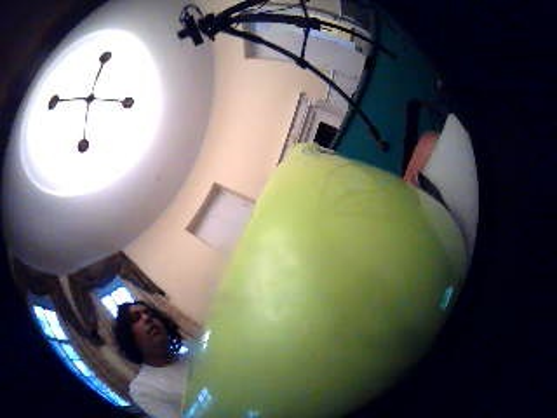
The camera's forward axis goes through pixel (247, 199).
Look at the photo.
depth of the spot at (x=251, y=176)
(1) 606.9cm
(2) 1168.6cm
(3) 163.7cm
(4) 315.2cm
(4)
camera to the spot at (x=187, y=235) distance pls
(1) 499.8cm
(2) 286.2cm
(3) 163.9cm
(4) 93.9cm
(2)
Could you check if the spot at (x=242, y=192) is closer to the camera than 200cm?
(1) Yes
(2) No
(2)
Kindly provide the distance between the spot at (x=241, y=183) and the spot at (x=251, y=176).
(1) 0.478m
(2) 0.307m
(2)
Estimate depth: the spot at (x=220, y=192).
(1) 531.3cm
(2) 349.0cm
(2)
